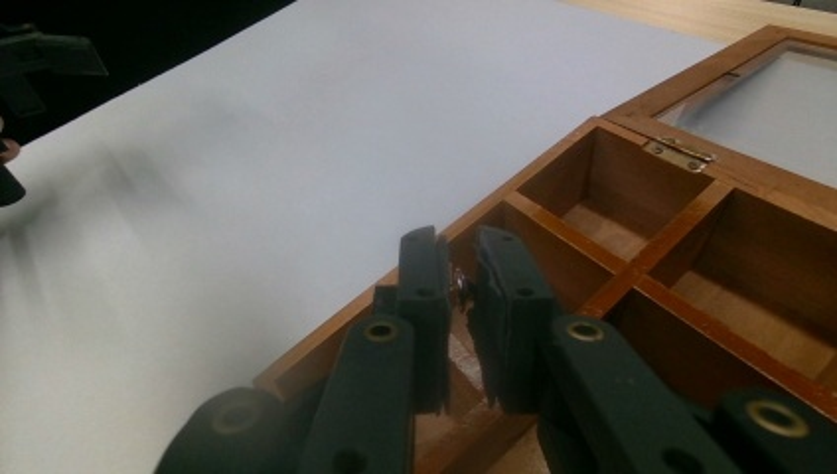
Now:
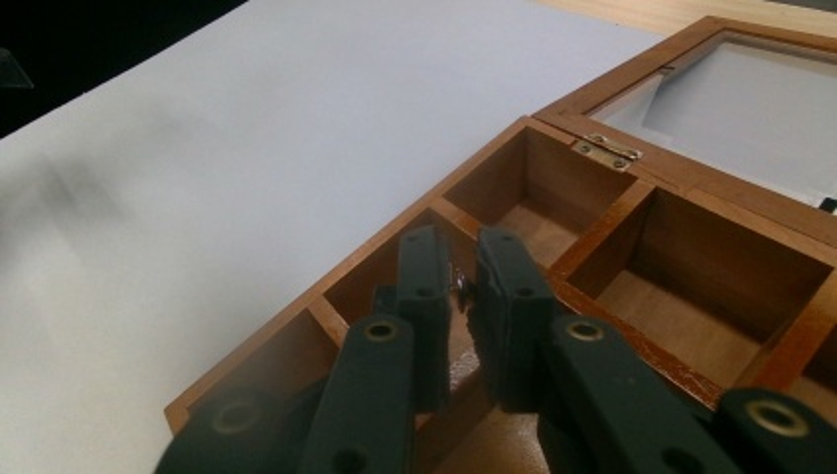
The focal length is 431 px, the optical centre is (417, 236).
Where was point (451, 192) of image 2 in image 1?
[524, 187]
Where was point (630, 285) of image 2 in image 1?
[696, 286]
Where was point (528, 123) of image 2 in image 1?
[598, 123]
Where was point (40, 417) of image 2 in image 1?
[112, 387]
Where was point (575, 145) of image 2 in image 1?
[647, 146]
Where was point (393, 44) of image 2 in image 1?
[445, 45]
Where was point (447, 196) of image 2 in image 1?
[521, 190]
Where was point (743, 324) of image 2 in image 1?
[816, 329]
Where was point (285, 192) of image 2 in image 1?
[342, 184]
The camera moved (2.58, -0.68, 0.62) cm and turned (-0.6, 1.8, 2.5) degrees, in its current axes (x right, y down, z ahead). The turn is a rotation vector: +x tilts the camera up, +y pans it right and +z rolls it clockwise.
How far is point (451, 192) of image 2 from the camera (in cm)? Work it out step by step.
Same point in image 1: (524, 187)
Lens distortion: small
With the camera's turn undone = (524, 187) rotated by (0.6, -1.8, -2.5) degrees = (508, 178)
Shift in x = 508 − 451 = 57 px
Pixels from centre = 508 − 417 = 91 px
Depth = (focal length × move right − pixels from centre × move ahead) / shift = (431 × 2.58 − 91 × 0.62) / 57 = (1111.98 − 56.42) / 57 = 1055.56 / 57 = 18.5 cm
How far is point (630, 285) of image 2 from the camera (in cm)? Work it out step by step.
Same point in image 1: (696, 286)
Lens distortion: small
With the camera's turn undone = (696, 286) rotated by (0.6, -1.8, -2.5) degrees = (679, 269)
Shift in x = 679 − 630 = 49 px
Pixels from centre = 679 − 417 = 262 px
Depth = (focal length × move right − pixels from centre × move ahead) / shift = (431 × 2.58 − 262 × 0.62) / 49 = (1111.98 − 162.44) / 49 = 949.54 / 49 = 19.4 cm
